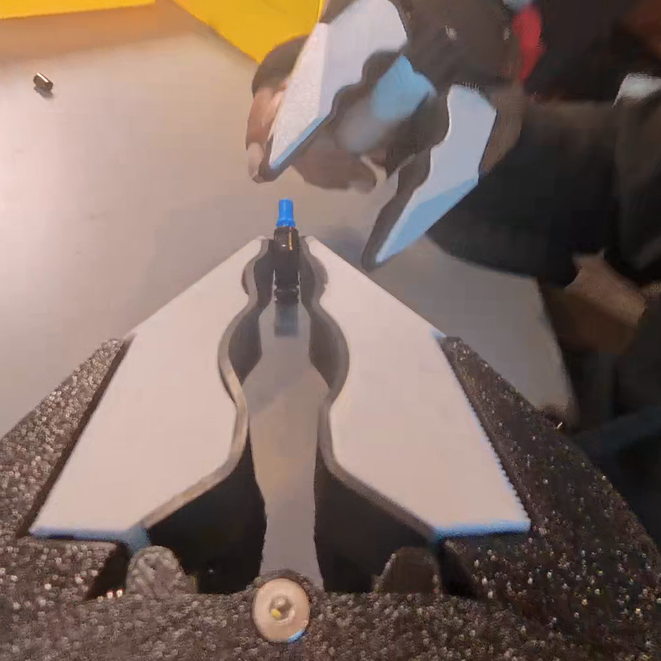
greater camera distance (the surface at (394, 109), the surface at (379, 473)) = the surface at (394, 109)
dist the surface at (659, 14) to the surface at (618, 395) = 395.3cm
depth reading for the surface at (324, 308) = 10.5cm
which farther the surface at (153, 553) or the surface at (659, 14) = the surface at (659, 14)
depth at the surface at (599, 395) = 31.5cm
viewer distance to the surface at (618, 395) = 31.3cm
